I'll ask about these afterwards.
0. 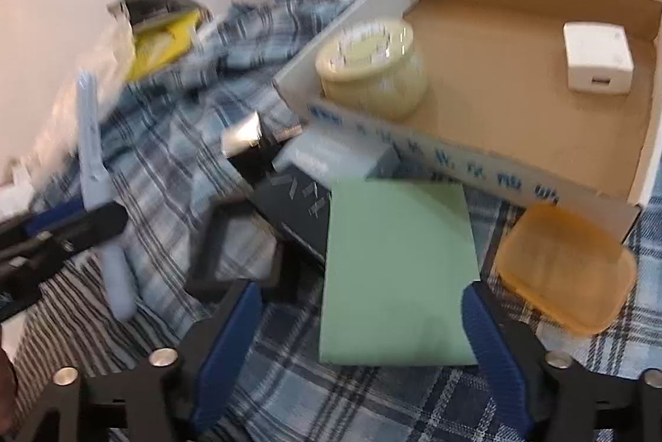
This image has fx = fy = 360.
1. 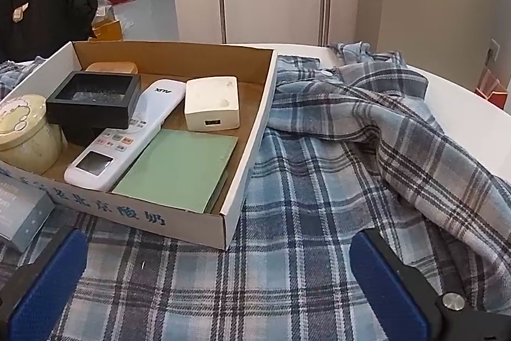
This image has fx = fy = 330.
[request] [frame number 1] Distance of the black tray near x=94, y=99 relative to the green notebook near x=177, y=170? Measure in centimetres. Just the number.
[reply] 9.0
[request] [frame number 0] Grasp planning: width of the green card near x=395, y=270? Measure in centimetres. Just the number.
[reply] 6.8
